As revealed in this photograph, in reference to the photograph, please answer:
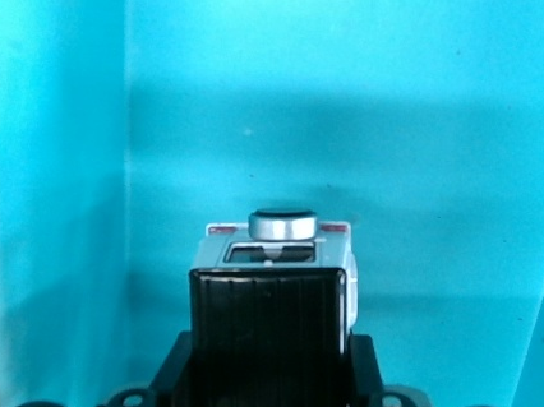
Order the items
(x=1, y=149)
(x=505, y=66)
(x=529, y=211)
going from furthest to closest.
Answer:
(x=529, y=211)
(x=505, y=66)
(x=1, y=149)

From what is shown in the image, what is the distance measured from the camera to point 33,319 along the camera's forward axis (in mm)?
165

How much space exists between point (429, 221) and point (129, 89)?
15.4 centimetres

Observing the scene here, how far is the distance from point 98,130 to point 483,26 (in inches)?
6.66

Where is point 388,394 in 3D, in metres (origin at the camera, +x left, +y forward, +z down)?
(-0.028, 0.117, 0.046)

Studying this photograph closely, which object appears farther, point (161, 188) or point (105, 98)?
point (161, 188)

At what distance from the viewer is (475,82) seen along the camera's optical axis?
8.61 inches

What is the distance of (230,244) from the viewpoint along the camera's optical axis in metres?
0.155

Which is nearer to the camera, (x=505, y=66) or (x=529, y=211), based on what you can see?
(x=505, y=66)

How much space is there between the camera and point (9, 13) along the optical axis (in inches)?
5.12

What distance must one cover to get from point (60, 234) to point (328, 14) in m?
0.138

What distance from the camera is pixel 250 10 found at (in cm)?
20.9

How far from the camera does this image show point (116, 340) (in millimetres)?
243

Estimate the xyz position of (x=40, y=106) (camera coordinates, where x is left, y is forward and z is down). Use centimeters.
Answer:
(6.9, 15.2, -2.9)

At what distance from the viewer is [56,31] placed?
154 millimetres

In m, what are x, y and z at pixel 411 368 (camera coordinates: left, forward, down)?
(-0.078, 0.273, 0.092)

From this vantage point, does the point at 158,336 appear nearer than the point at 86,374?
No

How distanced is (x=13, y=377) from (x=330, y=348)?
97 millimetres

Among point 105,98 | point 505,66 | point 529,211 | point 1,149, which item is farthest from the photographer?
point 529,211

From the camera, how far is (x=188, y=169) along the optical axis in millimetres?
231

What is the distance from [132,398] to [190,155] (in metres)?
0.127

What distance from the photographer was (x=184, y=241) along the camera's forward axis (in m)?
0.243

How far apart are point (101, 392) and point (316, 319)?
0.447ft
